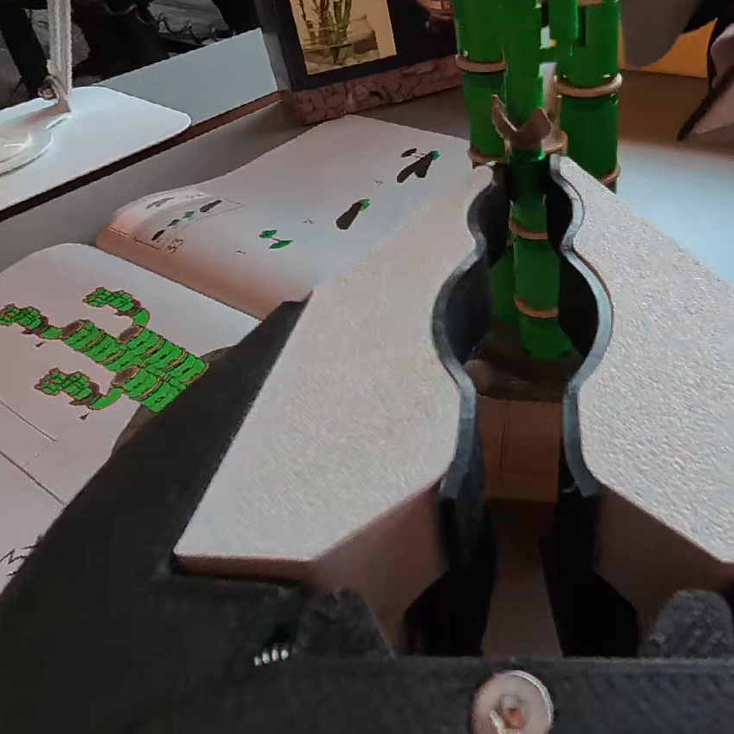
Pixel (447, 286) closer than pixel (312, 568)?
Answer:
No.
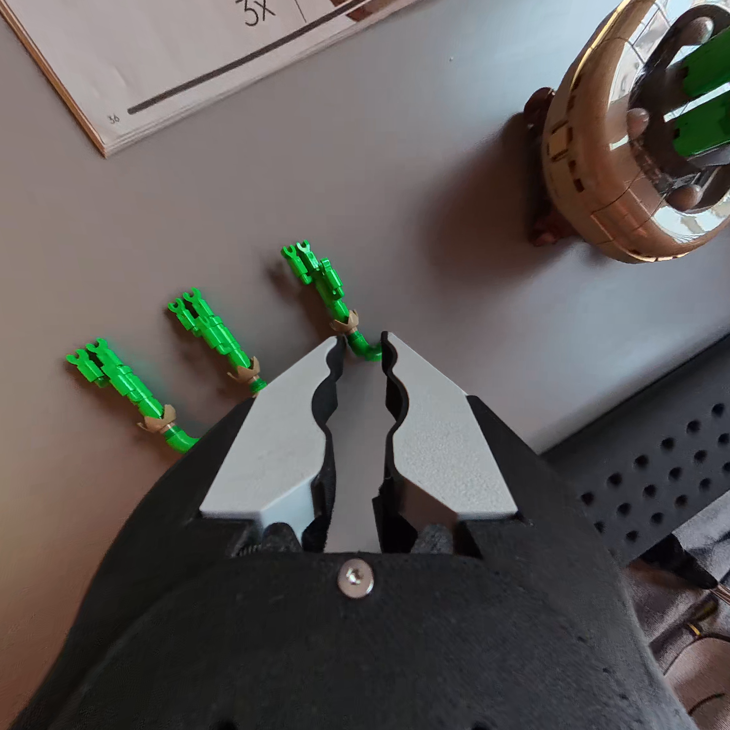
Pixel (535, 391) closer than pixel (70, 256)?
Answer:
No.
